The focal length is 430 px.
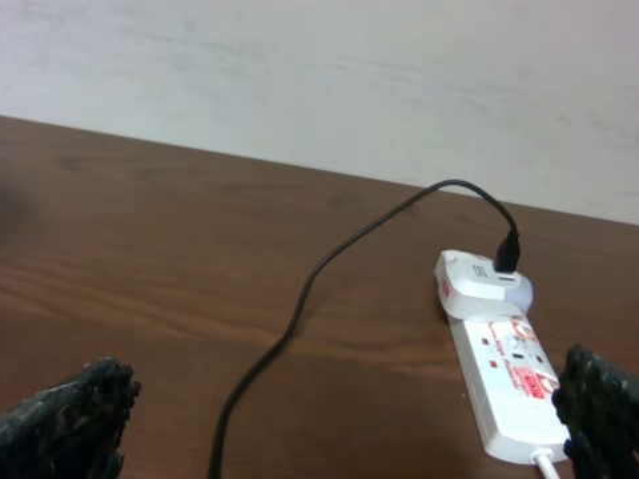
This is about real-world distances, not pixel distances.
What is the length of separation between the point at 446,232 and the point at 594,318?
0.579 ft

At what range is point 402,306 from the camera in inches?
15.05

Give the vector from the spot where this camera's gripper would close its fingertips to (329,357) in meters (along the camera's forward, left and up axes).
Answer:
(0.226, -0.005, -0.053)

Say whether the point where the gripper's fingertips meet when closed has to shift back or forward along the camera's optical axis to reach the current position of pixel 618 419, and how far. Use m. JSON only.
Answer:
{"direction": "back", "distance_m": 0.020}

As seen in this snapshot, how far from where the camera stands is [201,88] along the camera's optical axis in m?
0.573

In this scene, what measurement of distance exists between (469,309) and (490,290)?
0.072 ft

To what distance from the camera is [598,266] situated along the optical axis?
492mm

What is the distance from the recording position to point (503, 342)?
1.059 feet

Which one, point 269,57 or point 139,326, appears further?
point 269,57

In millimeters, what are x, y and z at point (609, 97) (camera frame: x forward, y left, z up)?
(539, -373, 183)

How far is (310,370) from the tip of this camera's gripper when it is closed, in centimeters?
22.0

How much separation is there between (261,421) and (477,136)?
0.473 metres

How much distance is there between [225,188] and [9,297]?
254 mm

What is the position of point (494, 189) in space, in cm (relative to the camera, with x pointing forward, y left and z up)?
(61.6, -25.4, 7.2)

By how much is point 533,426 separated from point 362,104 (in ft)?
1.417

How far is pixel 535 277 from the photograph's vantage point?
456mm

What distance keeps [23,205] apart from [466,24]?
1.730 feet

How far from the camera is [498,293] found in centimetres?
33.3

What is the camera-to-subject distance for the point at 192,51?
1.802 feet

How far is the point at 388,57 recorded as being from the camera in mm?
537

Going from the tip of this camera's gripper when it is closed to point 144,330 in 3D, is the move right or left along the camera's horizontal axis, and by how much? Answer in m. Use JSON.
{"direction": "left", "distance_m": 0.130}

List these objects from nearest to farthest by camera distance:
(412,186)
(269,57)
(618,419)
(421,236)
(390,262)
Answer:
1. (618,419)
2. (390,262)
3. (421,236)
4. (269,57)
5. (412,186)

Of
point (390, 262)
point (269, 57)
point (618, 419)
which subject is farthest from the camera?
point (269, 57)

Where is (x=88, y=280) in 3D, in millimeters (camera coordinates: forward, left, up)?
(357, 188, -33)

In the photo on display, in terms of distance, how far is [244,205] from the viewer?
1.631ft

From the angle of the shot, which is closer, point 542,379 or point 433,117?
point 542,379

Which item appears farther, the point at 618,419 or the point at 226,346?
the point at 226,346
